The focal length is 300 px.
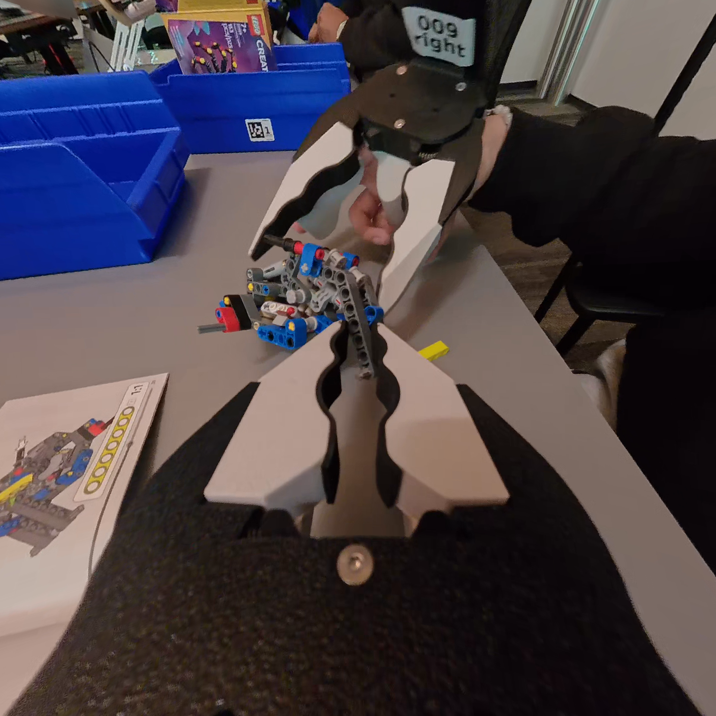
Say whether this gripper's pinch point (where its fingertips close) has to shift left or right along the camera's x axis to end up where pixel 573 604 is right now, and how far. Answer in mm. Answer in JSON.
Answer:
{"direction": "right", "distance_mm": 35}

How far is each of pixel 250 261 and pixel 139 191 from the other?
4.37 inches

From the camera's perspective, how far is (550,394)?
0.19 m

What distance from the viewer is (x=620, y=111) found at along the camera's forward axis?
0.23 metres

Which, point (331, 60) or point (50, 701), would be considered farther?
point (331, 60)

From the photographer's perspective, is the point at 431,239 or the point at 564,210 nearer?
the point at 431,239

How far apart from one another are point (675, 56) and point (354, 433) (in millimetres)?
3324

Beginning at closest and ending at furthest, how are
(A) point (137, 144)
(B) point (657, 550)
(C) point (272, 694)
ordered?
(C) point (272, 694) → (B) point (657, 550) → (A) point (137, 144)

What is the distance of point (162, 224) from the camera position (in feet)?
1.02

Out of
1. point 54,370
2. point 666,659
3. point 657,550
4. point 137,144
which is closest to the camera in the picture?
point 666,659

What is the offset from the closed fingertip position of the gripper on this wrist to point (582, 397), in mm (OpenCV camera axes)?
(143, 40, 38)

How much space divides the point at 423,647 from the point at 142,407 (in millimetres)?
211

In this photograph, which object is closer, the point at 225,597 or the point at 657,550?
the point at 225,597

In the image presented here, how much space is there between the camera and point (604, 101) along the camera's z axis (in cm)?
250.6

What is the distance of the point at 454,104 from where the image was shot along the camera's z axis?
0.579 ft

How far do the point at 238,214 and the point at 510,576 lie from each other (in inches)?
15.28

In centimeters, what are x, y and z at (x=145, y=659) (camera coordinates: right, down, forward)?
(-2.9, 4.0, 4.0)

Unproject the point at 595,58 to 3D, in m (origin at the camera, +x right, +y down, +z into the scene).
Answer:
(1.987, -2.505, 2.511)

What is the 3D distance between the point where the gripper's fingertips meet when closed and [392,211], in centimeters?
10.6

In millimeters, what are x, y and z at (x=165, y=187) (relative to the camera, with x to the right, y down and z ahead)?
(-195, -173, 303)

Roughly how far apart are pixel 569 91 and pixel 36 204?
4210mm

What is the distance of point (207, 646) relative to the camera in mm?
41

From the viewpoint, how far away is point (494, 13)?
14.9 centimetres

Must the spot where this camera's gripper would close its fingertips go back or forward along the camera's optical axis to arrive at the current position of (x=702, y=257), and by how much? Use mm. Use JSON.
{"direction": "forward", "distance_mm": 91}

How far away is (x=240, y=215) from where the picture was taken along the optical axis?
33.9 centimetres

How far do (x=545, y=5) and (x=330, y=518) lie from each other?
14.089ft

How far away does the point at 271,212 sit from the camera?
0.18m
